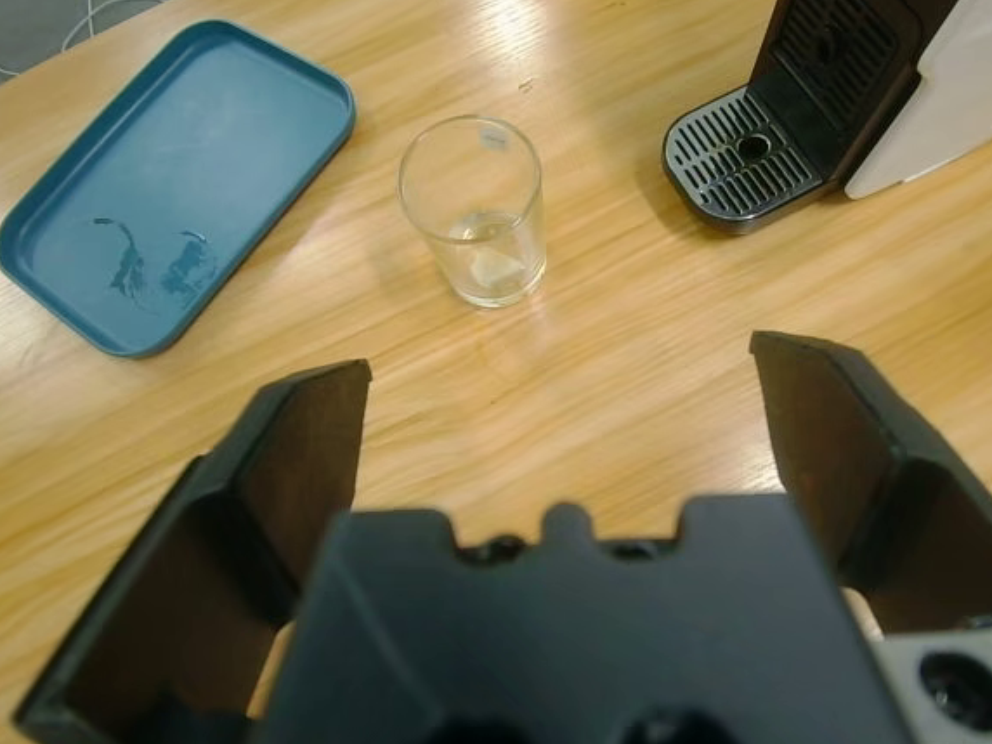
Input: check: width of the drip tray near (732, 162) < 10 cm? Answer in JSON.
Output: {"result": true}
